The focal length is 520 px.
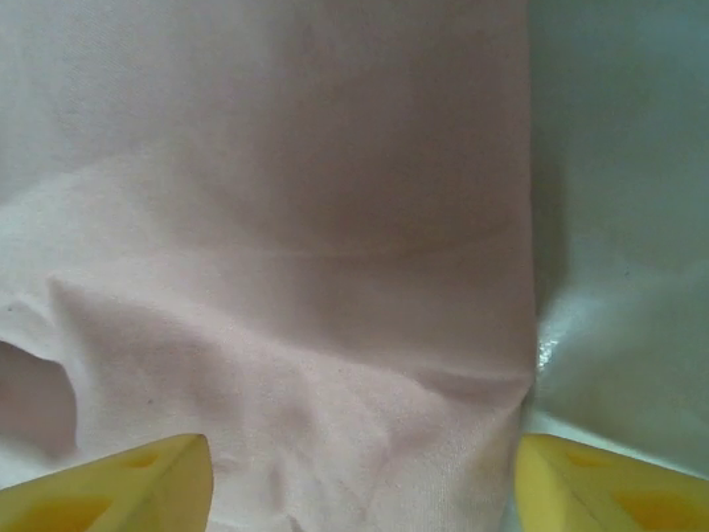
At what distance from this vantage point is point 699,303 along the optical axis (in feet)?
0.26

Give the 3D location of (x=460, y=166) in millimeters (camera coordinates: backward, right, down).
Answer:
(-89, 18, -17)

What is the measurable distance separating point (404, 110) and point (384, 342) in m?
0.04

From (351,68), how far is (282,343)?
0.05 metres

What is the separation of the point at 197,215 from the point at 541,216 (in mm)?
65

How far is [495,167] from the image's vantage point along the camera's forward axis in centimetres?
8.6

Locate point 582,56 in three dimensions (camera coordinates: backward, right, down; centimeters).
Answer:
(-7.5, 3.3, -3.1)

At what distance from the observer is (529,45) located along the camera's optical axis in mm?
77

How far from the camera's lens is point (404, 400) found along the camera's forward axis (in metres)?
0.10

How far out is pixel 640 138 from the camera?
0.246 ft

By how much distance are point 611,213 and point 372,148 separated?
0.138 ft

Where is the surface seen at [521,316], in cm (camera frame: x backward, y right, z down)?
(-9.3, 3.0, 0.9)

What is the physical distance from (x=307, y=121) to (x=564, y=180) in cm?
4.8

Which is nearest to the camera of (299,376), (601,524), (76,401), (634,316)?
(601,524)

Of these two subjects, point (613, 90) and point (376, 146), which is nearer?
point (613, 90)

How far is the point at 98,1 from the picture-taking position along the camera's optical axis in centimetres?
11.4

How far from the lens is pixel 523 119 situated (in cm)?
8.2

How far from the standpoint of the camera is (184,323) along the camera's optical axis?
0.12 metres

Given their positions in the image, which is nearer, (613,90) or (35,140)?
(613,90)

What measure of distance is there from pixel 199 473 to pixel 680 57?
0.317 feet

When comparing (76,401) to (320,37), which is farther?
(76,401)

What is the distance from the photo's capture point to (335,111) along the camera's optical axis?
9.7cm

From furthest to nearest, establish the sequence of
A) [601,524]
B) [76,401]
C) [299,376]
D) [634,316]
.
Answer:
[76,401] > [299,376] > [634,316] > [601,524]
